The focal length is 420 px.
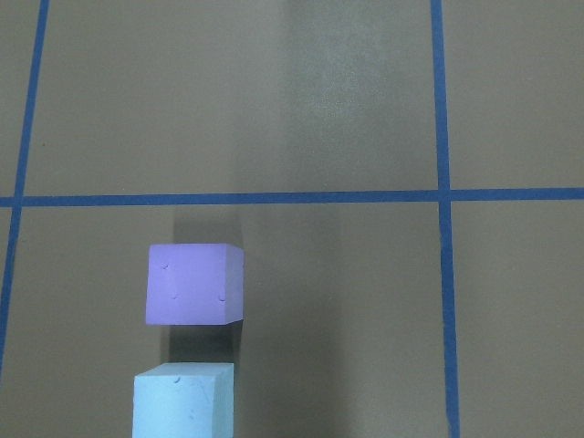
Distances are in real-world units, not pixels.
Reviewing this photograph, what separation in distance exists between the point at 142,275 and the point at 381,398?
0.233 metres

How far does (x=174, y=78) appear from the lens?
410 millimetres

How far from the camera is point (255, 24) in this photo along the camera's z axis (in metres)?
0.410

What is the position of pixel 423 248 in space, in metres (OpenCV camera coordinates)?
(0.112, 0.027, 0.359)

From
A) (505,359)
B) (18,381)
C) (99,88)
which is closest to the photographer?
(505,359)

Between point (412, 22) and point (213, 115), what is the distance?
20.6 centimetres

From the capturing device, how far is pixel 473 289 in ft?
1.145

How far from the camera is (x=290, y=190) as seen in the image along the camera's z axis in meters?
0.380

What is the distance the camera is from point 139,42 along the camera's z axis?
0.421 metres

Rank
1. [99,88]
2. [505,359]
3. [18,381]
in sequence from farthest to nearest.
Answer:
[99,88], [18,381], [505,359]

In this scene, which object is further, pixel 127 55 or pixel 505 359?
pixel 127 55

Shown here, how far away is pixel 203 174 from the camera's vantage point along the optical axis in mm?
391

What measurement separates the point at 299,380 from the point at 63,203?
0.902 feet

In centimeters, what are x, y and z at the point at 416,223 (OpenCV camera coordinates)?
(10.7, 0.5, 36.3)

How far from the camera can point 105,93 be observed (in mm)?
416

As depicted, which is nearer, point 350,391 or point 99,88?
point 350,391

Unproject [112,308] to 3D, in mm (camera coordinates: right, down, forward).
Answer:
(-162, 83, 380)

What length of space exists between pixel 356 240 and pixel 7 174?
34.5 cm

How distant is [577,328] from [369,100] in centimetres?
25.7

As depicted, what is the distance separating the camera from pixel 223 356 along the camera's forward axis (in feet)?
1.191

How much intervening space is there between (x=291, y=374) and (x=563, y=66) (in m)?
0.359

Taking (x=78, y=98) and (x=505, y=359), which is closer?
(x=505, y=359)

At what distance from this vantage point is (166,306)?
1.031 feet
